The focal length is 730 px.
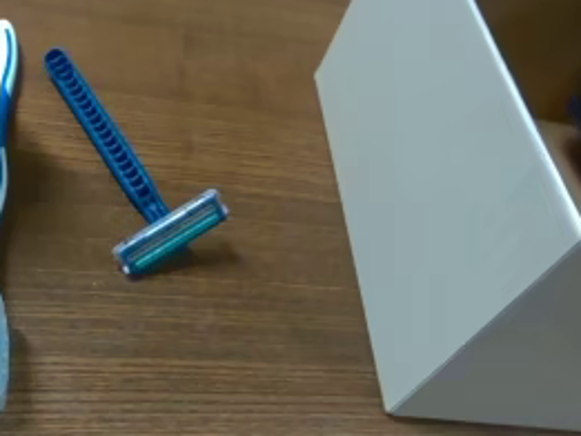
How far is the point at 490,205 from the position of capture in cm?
23.4

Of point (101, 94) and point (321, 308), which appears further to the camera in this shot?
point (101, 94)

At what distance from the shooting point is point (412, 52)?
0.946 feet

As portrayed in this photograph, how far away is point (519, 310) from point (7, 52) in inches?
8.69

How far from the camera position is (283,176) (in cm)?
31.9

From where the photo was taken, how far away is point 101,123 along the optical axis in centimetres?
28.8

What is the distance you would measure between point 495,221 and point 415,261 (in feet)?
0.129

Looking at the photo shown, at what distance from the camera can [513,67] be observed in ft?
1.265

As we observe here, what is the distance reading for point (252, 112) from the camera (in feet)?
1.113

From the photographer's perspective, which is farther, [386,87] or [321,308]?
[386,87]

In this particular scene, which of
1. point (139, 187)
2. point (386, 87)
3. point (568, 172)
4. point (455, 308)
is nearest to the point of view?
point (455, 308)

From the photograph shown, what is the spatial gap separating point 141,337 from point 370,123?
0.135 metres

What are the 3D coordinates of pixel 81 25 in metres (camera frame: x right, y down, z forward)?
(-0.100, -0.092, 0.337)

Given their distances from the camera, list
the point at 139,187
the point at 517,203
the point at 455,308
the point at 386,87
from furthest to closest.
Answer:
the point at 386,87 → the point at 139,187 → the point at 455,308 → the point at 517,203

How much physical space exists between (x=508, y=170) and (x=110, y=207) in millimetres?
142

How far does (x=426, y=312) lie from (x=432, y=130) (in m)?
0.064

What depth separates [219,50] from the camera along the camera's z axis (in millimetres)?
362

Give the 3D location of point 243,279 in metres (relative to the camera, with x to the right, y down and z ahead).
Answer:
(-0.019, 0.023, 0.275)

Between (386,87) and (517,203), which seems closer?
(517,203)

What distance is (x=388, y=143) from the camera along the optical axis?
295mm

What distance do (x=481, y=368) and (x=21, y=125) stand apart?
0.195 meters

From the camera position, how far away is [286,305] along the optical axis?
27.4 cm

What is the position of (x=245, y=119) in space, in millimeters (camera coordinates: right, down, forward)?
(-22, -45, 335)
